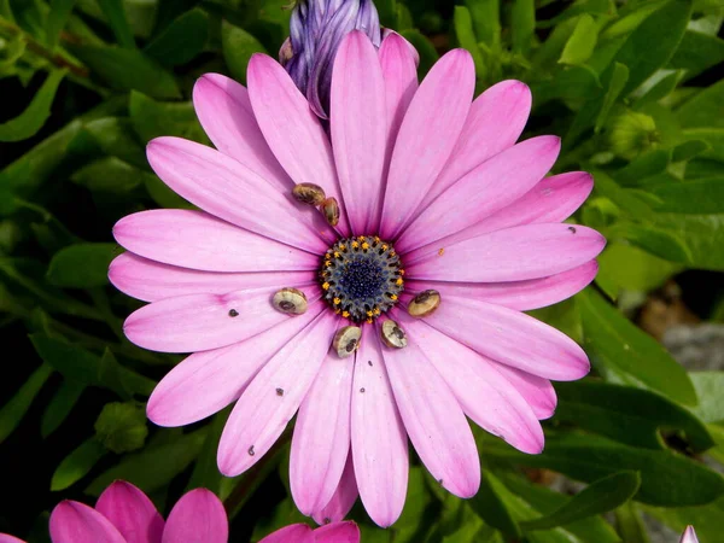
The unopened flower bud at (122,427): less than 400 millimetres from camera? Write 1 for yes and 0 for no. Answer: 1
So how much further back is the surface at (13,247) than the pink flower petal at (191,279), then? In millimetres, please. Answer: About 42 millimetres.
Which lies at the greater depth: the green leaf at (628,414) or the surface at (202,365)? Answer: The green leaf at (628,414).
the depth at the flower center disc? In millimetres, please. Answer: About 182 millimetres.
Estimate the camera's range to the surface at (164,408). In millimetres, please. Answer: About 158 millimetres.
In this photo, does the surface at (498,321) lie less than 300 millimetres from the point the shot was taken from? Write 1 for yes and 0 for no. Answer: 1
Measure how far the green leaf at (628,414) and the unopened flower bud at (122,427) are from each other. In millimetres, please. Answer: About 79 millimetres.
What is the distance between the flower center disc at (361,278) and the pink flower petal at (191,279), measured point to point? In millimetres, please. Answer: About 29 millimetres.
